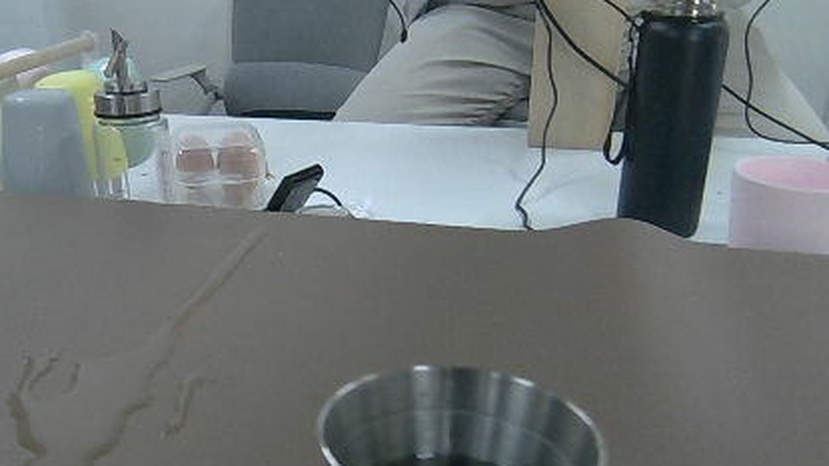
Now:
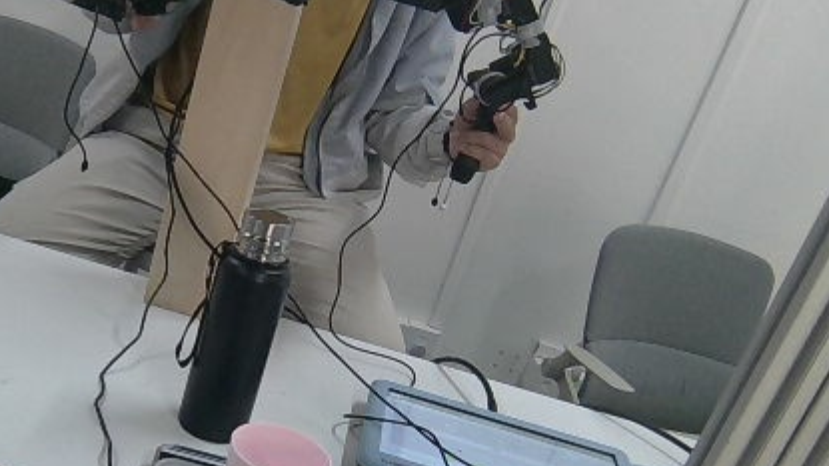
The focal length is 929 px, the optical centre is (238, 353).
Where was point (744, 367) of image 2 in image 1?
out of view
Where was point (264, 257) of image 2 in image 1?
[696, 9]
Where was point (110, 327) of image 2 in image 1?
[504, 169]
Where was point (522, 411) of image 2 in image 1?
out of view
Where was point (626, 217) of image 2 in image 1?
out of view
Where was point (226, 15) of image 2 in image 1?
out of view
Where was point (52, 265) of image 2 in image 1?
[422, 133]
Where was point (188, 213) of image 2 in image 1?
[565, 33]
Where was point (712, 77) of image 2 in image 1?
out of view
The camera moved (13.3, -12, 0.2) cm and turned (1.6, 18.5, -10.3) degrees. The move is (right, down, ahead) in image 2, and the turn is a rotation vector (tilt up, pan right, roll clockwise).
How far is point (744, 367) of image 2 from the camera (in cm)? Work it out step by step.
Same point in image 1: out of view, so can't triangulate
Depth ≈ 49.5 cm
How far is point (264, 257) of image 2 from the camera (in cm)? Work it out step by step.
Same point in image 1: (696, 9)
Lens distortion: small
Corrected for the turn = (696, 9) rotated by (-1.6, -18.5, 10.3) degrees = (408, 124)
Shift in x = 408 - 264 = 144 px
Pixels from centre = 408 - 238 = 170 px
Depth = (focal length * move right - pixels from centre * move ahead) / shift = (929 * 13.3 - 170 * 0.2) / 144 = (12355.7 - 34) / 144 = 12321.7 / 144 = 85.6 cm
